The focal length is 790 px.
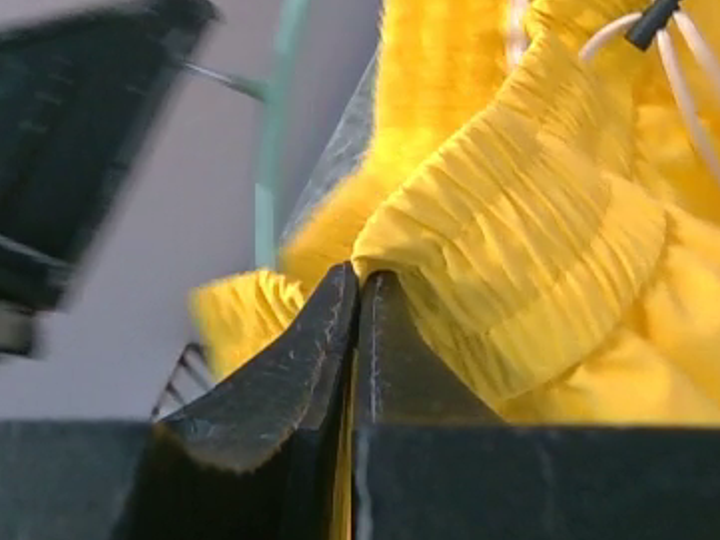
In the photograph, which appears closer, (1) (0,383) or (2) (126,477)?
(2) (126,477)

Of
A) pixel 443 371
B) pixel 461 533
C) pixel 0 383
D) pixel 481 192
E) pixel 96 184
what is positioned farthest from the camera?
pixel 0 383

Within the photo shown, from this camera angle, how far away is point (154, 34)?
193mm

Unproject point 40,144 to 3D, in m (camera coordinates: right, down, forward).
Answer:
(-0.073, -0.029, 0.180)

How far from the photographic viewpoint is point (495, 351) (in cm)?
15.1

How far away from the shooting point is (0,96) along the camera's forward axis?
0.581ft

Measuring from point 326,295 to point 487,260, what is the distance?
3.7 cm

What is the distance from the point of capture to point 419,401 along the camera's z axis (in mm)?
84

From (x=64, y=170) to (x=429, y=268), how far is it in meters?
0.093

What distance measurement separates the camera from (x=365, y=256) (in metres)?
0.138

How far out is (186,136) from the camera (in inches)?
27.17

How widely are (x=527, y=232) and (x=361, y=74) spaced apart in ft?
2.114

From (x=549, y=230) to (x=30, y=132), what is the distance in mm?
118

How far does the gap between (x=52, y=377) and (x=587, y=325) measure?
66.2 cm

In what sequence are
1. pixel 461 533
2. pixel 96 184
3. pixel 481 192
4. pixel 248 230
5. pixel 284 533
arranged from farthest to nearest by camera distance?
pixel 248 230, pixel 96 184, pixel 481 192, pixel 284 533, pixel 461 533

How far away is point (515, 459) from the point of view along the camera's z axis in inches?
1.32

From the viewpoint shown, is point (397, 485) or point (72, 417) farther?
point (72, 417)

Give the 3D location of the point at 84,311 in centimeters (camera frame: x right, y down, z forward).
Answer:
(-24.4, 3.6, 71.3)

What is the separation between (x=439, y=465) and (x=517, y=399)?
0.127 meters

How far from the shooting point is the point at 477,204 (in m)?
0.146

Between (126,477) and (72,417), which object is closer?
(126,477)

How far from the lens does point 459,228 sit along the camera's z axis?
144 mm

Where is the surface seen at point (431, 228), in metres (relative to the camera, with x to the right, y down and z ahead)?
(0.013, -0.008, 0.142)
